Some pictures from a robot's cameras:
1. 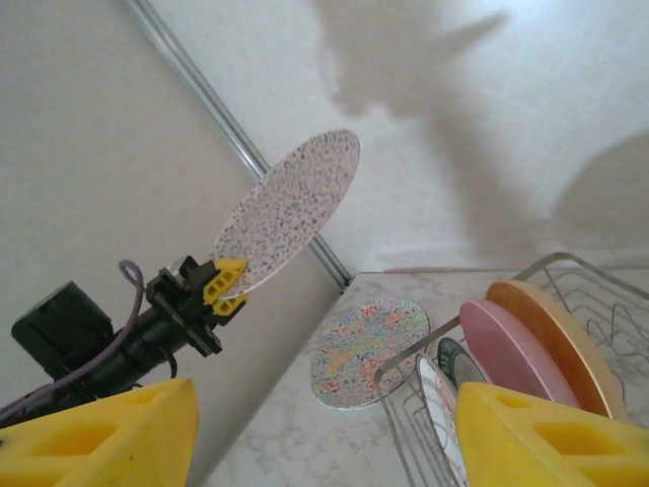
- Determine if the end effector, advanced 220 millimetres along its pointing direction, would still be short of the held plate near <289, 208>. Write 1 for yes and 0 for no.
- 1
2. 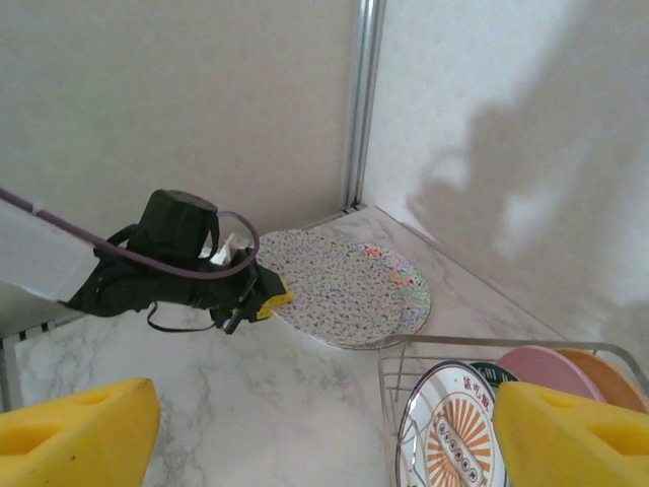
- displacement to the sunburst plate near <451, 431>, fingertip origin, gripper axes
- 127 millimetres right, 267 millimetres down, 220 millimetres forward
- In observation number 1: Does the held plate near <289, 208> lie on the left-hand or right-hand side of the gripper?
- Left
